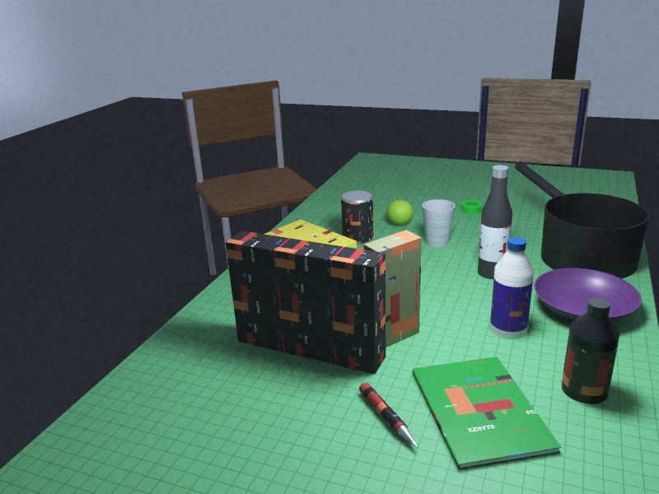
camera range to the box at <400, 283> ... 102cm
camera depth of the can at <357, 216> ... 141cm
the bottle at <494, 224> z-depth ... 121cm
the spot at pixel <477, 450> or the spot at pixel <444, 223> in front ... The spot at pixel <477, 450>
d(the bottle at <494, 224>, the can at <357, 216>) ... 33cm
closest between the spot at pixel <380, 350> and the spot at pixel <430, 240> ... The spot at pixel <380, 350>
